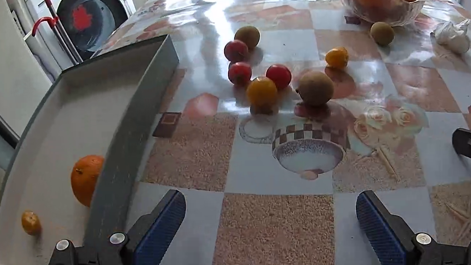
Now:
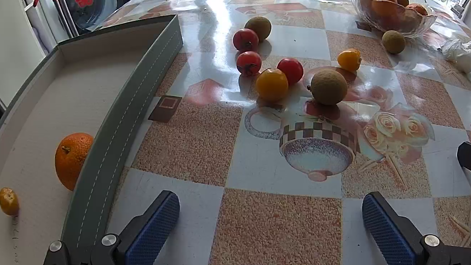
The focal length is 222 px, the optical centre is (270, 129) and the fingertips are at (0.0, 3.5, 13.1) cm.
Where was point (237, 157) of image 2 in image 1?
[234, 163]
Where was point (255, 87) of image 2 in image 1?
[247, 96]
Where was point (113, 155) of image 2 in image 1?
[123, 172]
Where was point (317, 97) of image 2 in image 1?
[305, 99]
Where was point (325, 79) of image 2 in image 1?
[310, 81]
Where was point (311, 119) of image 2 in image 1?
[301, 121]
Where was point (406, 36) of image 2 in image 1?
[395, 25]
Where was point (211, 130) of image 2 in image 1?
[209, 140]
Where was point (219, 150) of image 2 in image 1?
[217, 159]
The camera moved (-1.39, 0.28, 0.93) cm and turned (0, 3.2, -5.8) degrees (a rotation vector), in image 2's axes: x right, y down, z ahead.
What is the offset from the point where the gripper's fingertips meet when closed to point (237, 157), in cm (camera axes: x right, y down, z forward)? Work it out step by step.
Same point in image 1: (234, 163)
Lens distortion: small
Without the rotation = (234, 163) rotated by (0, -3.2, 5.8) degrees = (218, 159)
Shift in x = 218 − 237 = -19 px
Pixels from centre = 218 − 270 = -52 px
Depth = (focal length × move right − pixels from centre × move ahead) / shift = (222 × (-1.39) − (-52) × 0.93) / (-19) = (-308.58 − (-48.36)) / (-19) = -260.22 / (-19) = 13.7 cm
Right of the camera = (x − centre x) × depth / focal length = (237 − 270) × 13.7 / 222 = -2.0 cm
Down from the camera = (y − centre y) × depth / focal length = (157 − 129) × 13.7 / 222 = 1.7 cm
Offset = (right, down, depth) − fingertips = (-2.0, 1.7, 13.7) − (0.0, 3.5, 13.1) = (-2.0, -1.8, 0.6) cm
Is that point where the fingertips would close? maybe
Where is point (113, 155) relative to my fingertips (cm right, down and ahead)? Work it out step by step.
Same point in image 1: (123, 172)
Lens distortion: too large to triangulate
Estimated depth ≈ 11.1 cm
Right of the camera ≈ -9.6 cm
Down from the camera ≈ 1.6 cm
Offset = (right, down, depth) − fingertips = (-9.6, 1.6, 11.1) − (0.0, 3.5, 13.1) = (-9.6, -1.9, -2.0) cm
Is that point where the fingertips would close? no
